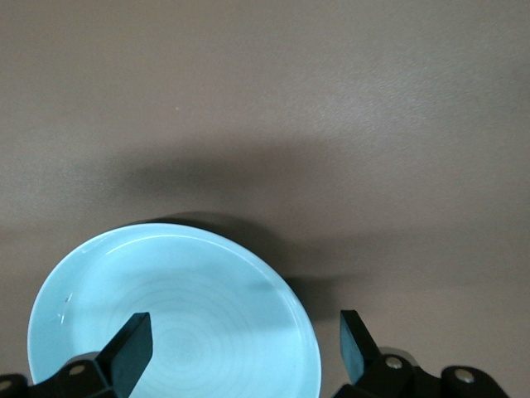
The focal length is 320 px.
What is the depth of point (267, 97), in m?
0.18
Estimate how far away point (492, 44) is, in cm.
16.7
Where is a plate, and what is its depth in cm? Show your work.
Pixel: (234, 335)
Endpoints: (32, 310), (304, 310)
Size in the image = 304 - 32 = 272 px
Physical size ≈ 17.2 cm
Distance from the camera = focal length × physical size / size in the image = 320 × 17.2 / 272 = 20.2 cm
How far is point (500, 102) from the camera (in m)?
0.17
